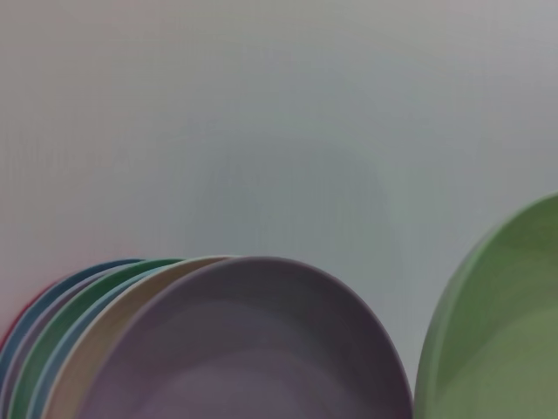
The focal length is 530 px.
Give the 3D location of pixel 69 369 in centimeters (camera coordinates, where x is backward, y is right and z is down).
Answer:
(-24.3, -9.2, 7.2)

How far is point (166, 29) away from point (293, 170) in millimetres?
167

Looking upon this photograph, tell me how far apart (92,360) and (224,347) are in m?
0.07

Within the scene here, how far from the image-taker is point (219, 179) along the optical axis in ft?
1.54

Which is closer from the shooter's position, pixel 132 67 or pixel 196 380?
pixel 196 380

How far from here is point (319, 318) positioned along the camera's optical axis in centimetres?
30.2

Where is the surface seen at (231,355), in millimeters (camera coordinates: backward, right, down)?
(-279, -22, 75)

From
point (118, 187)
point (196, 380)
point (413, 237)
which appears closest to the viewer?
point (196, 380)

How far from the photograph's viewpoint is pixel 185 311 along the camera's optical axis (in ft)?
0.84

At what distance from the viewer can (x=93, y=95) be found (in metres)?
0.43

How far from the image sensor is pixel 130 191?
17.28 inches

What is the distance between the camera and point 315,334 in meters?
0.30

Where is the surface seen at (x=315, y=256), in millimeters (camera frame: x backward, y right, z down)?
(-501, 40, 42)

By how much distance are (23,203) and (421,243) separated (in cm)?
37.5

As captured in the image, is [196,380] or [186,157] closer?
[196,380]

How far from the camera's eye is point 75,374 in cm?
24.3

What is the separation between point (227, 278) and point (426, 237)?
34.5 cm

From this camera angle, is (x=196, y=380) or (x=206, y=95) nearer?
(x=196, y=380)

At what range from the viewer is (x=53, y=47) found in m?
0.42

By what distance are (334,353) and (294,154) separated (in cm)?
23.8

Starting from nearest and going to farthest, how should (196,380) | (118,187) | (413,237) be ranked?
(196,380) → (118,187) → (413,237)

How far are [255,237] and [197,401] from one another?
0.746ft

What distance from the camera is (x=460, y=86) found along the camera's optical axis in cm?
59.3
